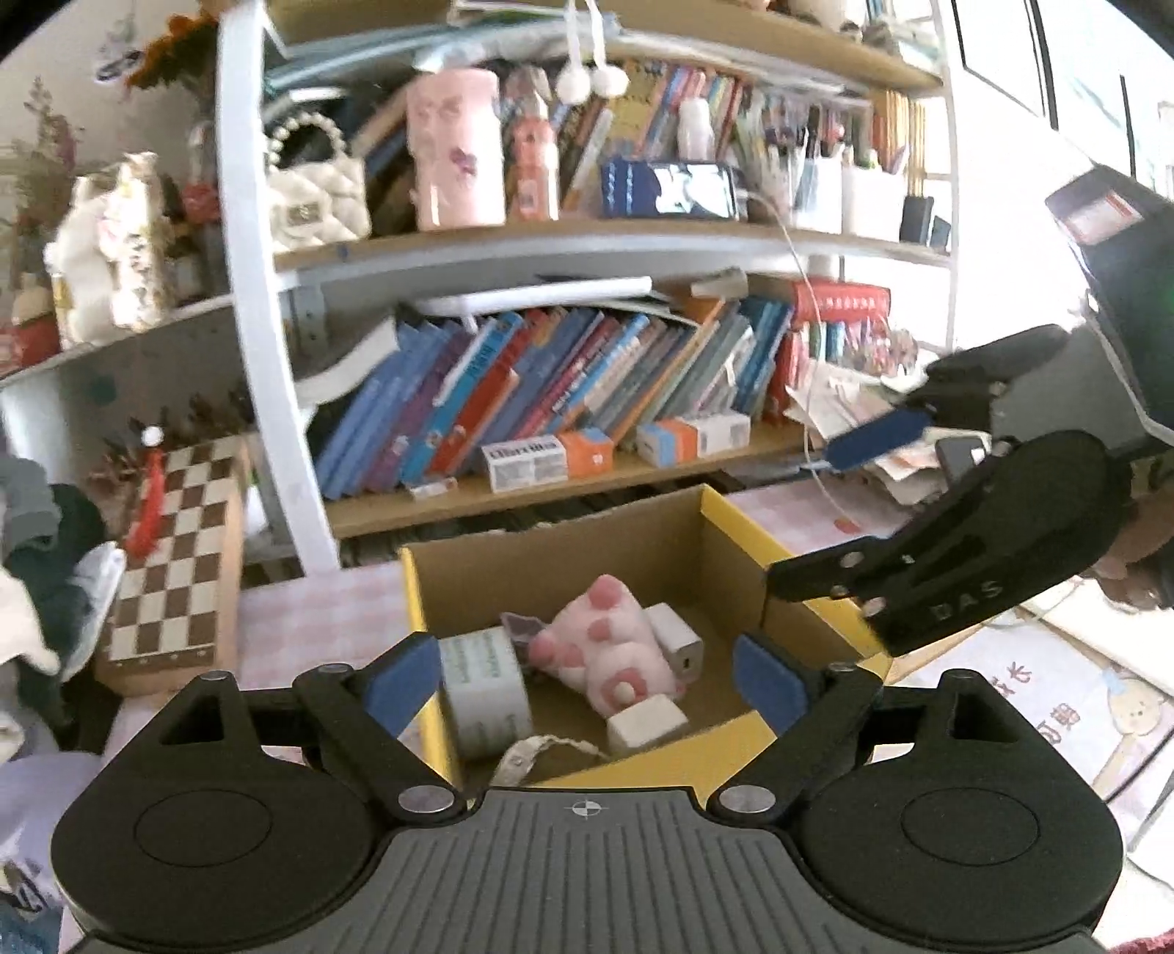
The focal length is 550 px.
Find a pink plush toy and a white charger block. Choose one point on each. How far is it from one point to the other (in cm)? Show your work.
Pink plush toy: pixel (608, 654), depth ≈ 34.2 cm
White charger block: pixel (678, 638), depth ≈ 37.6 cm
Gap in the image plane ≈ 5.0 cm
Depth gap = 37.6 - 34.2 = 3.4 cm
Total distance = √(gap in the image plane² + depth gap²) = √(5.0² + 3.4²) = 6.0 cm
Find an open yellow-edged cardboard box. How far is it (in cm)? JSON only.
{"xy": [734, 514], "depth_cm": 38.7}
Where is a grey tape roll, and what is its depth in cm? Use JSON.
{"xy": [484, 693], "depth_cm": 29.9}
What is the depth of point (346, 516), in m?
0.574
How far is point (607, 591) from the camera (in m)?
0.358
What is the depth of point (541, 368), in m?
0.622
